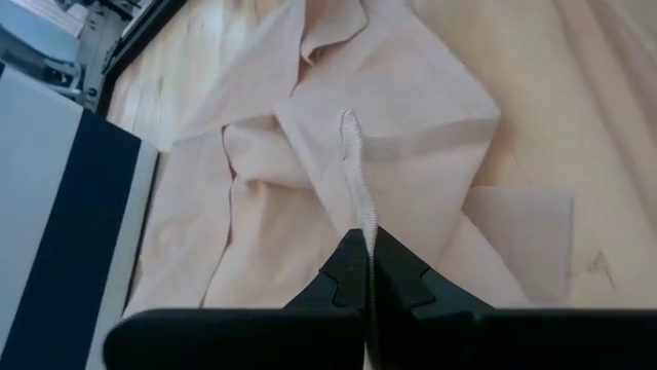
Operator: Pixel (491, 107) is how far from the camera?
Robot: 17.6 cm
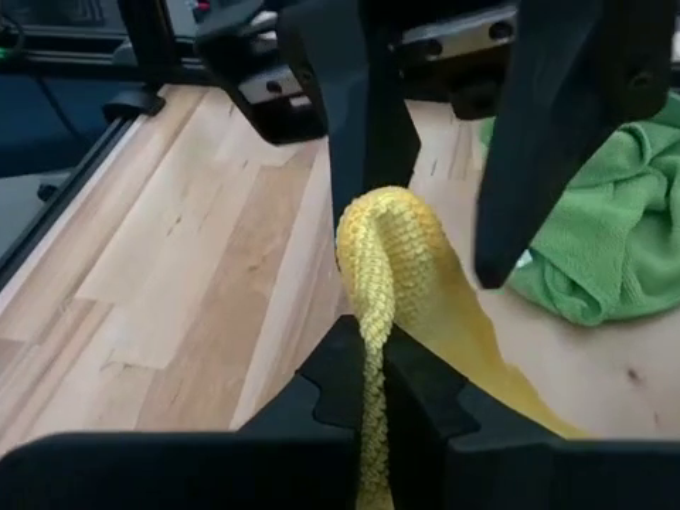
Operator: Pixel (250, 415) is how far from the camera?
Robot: 24.0 cm
